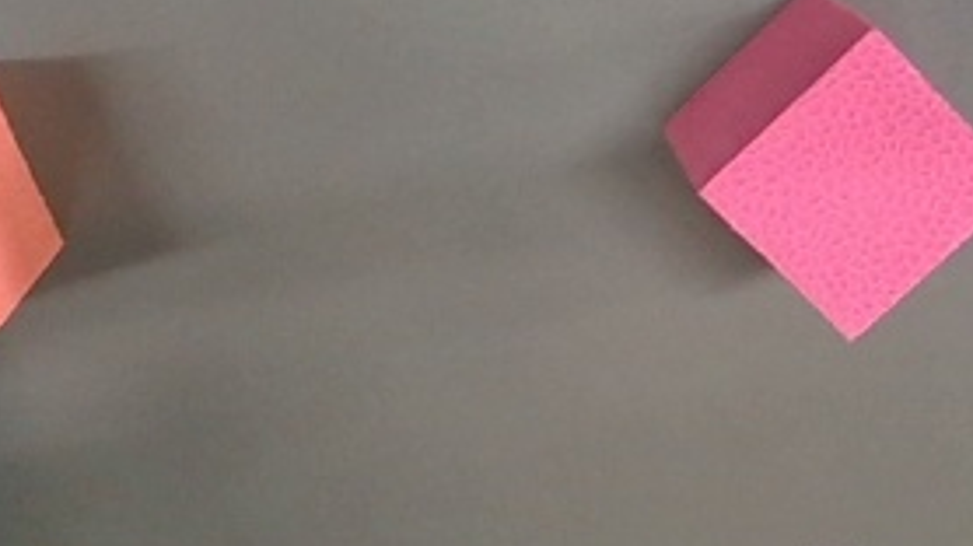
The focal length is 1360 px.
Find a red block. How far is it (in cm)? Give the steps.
Pixel: (820, 145)
Edges: (734, 56), (939, 262)
Apparent size = √((939 − 734)² + (262 − 56)²) = 291 px
Actual size ≈ 7.9 cm
Depth = focal length × actual size / apparent size = 1360 × 7.9 / 291 = 36.9 cm
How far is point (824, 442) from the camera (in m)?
0.428
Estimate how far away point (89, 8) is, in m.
0.386
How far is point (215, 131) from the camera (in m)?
0.397
